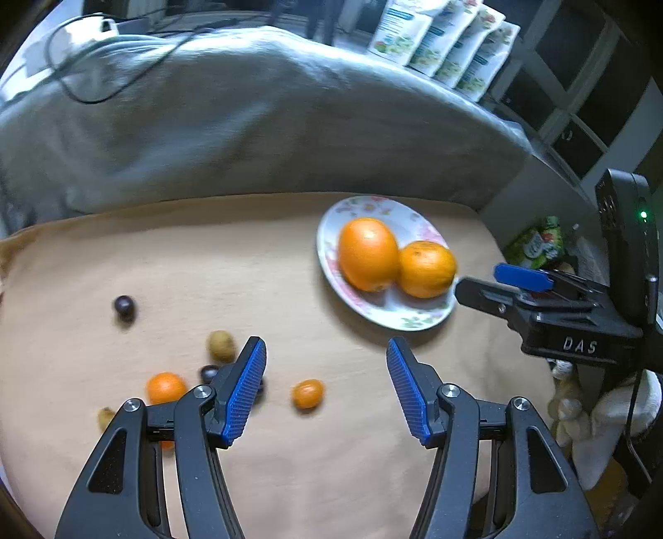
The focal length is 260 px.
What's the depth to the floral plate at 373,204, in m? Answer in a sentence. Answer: The floral plate at 373,204 has a depth from the camera of 0.29 metres.
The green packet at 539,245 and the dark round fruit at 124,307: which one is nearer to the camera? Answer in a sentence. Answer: In this photo, of the green packet at 539,245 and the dark round fruit at 124,307, the one closer to the camera is the dark round fruit.
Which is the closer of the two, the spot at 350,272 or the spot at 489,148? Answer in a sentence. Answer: Out of the spot at 350,272 and the spot at 489,148, closest to the camera is the spot at 350,272.
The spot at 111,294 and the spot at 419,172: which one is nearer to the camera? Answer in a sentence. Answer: Of the two, the spot at 111,294 and the spot at 419,172, the one nearest the camera is the spot at 111,294.
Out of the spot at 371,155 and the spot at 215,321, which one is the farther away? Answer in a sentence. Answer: Seen from the camera, of the spot at 371,155 and the spot at 215,321 the further one is the spot at 371,155.
